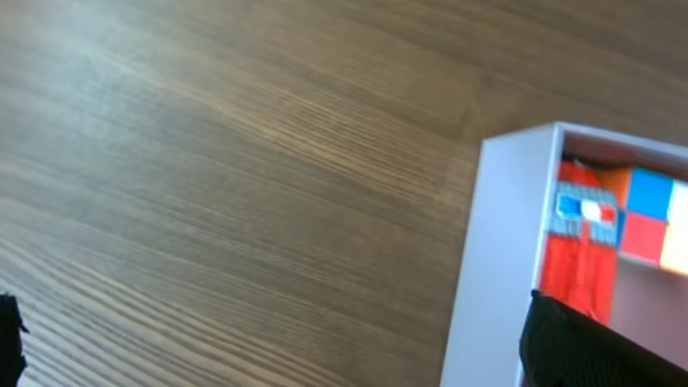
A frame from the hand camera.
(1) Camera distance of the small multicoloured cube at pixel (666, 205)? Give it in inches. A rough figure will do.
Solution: 12 inches
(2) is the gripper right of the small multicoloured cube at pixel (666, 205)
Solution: No
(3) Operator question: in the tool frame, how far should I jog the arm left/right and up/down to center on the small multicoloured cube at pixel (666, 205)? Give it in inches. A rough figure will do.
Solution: Right by 9 inches, down by 4 inches
